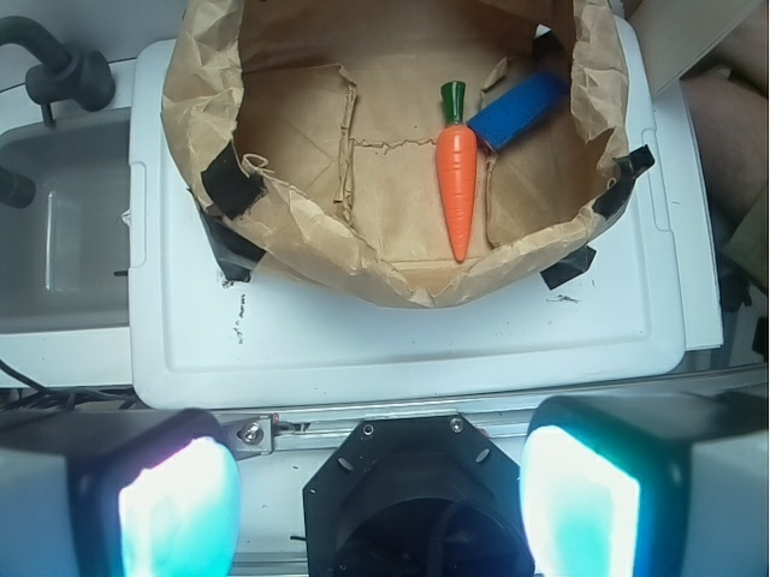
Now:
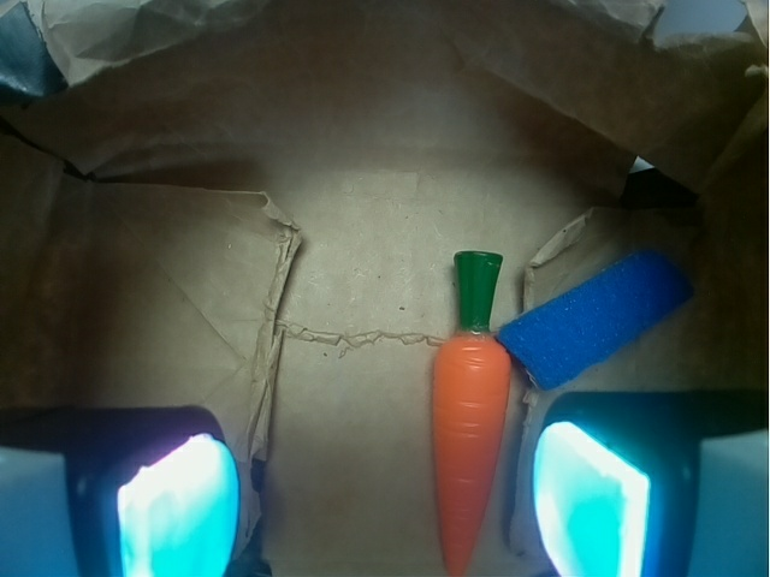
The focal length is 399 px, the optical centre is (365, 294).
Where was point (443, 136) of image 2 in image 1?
[428, 31]
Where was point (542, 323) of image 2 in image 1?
[489, 113]
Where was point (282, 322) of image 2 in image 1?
[351, 137]
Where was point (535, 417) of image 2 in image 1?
[495, 171]
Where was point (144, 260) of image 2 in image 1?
[271, 114]
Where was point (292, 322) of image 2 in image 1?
[357, 137]
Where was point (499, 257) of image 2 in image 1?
[464, 84]
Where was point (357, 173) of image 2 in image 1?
[383, 57]
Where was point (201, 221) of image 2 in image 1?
[300, 90]
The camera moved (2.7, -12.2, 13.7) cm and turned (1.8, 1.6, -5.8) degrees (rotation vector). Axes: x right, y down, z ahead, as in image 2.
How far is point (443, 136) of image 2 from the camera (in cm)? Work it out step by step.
In image 1: (428, 31)
Lens distortion: too large to triangulate
Depth ≈ 16.7 cm
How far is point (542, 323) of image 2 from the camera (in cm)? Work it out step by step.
In image 1: (489, 113)
Lens distortion: small
With the camera's turn undone = (489, 113) rotated by (-1.8, -1.6, 5.8) degrees = (492, 142)
Parallax in y = 142 − 323 = -181 px
Pixels from centre = 142 − 294 = -152 px
Depth = (focal length × move down − pixels from centre × move ahead) ÷ parallax = (399 × (-12.2) − (-152) × 13.7) ÷ (-181) = (-4867.8 − (-2082.4)) ÷ (-181) = -2785.4 ÷ (-181) = 15.4 cm
